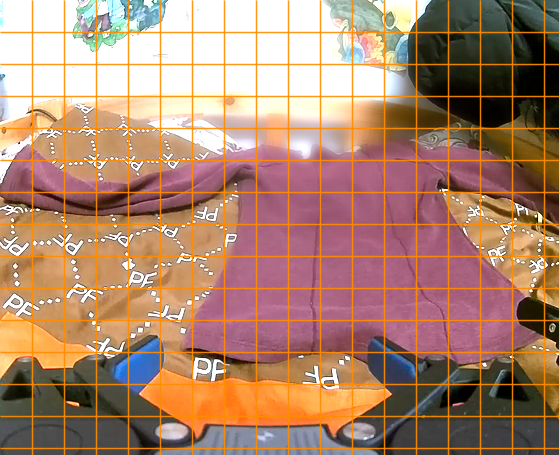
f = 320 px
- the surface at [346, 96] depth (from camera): 68.2 centimeters
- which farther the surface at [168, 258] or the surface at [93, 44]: the surface at [93, 44]
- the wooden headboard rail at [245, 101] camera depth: 65.4 centimeters
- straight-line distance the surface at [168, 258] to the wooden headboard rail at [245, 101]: 42.1 centimeters
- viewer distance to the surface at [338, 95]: 67.8 centimeters
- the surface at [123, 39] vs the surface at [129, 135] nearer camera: the surface at [129, 135]
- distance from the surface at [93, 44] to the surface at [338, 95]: 59.6 centimeters
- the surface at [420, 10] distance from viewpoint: 64.5 centimeters
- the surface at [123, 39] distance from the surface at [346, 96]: 53.7 centimeters
